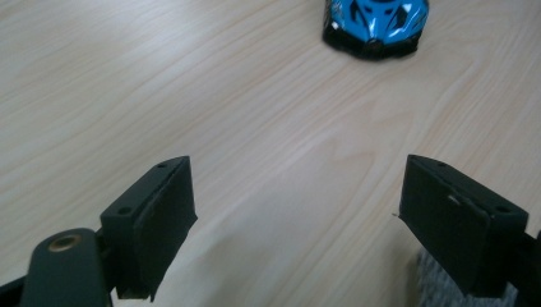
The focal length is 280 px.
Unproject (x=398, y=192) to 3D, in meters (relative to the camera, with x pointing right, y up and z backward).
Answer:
(0.069, -0.021, -0.150)

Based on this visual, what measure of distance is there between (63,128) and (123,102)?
0.117ft

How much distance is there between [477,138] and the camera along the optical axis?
0.548ft

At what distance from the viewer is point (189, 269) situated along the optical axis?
0.423 ft

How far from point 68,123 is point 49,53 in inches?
2.45

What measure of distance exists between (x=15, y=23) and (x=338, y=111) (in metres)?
0.232

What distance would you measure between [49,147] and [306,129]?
0.146m

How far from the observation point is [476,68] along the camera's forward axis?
0.193m

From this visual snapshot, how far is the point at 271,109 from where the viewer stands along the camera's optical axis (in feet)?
0.560

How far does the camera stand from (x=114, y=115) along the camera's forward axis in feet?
0.539

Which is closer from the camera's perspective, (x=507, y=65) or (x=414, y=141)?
(x=414, y=141)

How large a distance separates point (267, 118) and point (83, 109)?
111mm

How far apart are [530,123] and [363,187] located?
0.122 meters

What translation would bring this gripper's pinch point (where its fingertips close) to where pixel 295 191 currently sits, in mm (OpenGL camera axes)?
(4, -13, -34)

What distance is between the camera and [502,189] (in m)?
0.153

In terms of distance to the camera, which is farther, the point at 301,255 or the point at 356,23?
the point at 356,23

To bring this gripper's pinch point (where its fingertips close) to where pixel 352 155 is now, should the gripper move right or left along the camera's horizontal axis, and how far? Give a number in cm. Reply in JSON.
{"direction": "right", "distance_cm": 3.7}

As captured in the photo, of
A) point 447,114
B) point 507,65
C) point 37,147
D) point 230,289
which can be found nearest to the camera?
point 230,289

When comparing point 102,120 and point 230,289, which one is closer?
point 230,289

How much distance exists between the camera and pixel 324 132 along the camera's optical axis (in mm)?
165

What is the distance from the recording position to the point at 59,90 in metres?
0.171

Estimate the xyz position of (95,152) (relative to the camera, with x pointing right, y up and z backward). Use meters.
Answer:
(-0.098, 0.000, -0.153)

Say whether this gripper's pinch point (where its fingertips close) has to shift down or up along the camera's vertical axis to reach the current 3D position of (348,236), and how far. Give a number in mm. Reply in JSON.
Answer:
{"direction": "down", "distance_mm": 34}

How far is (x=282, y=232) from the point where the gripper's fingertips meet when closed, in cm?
4.0

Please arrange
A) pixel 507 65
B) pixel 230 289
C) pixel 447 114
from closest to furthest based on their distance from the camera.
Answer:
1. pixel 230 289
2. pixel 447 114
3. pixel 507 65

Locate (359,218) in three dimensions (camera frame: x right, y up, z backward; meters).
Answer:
(0.046, -0.033, -0.143)

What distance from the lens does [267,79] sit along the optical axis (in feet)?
0.592
